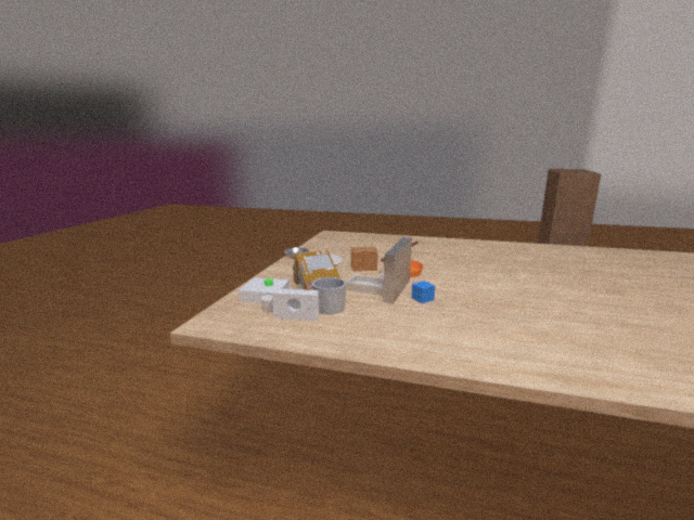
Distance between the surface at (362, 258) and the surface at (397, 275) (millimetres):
240 millimeters
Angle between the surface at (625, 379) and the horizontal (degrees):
0 deg
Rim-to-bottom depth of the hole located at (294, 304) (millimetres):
12 millimeters
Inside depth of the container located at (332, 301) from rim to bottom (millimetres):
63 millimeters
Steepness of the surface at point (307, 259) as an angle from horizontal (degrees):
21 deg
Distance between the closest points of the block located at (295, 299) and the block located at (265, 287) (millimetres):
52 millimeters
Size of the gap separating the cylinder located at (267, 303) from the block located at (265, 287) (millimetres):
13 millimeters
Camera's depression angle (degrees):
18 deg
